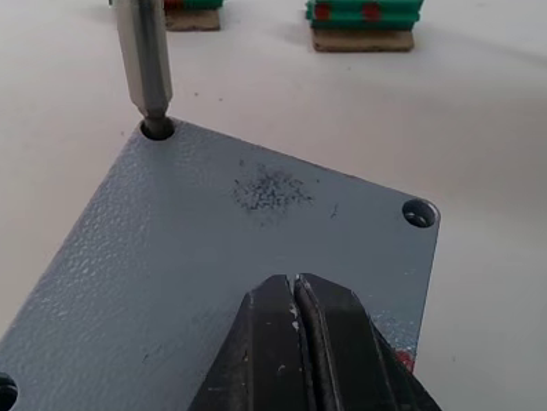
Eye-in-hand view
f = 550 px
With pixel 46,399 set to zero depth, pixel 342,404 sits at -2.6 centimetres.
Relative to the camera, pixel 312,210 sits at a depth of 11.8 centimetres.
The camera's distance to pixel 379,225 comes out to 11.8 centimetres.
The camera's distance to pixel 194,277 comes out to 10.5 centimetres.
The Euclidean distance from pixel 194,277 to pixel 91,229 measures 2.3 centimetres.
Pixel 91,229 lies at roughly 10.7 centimetres from the camera.
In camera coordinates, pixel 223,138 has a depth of 12.5 centimetres.
